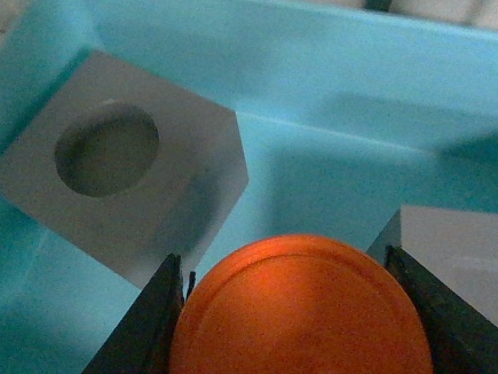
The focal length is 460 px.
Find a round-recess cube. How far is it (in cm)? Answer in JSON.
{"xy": [118, 171], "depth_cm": 21.0}
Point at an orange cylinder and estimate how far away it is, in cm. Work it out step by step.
Position in the image: (301, 339)
Edges: (175, 332), (424, 332)
Size in the image = 424 - 175 = 249 px
Physical size ≈ 4.3 cm
Depth = focal length * physical size / size in the image = 460 * 4.3 / 249 = 7.9 cm
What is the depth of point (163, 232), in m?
0.196
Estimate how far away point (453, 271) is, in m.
0.172
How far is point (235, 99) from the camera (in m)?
0.292
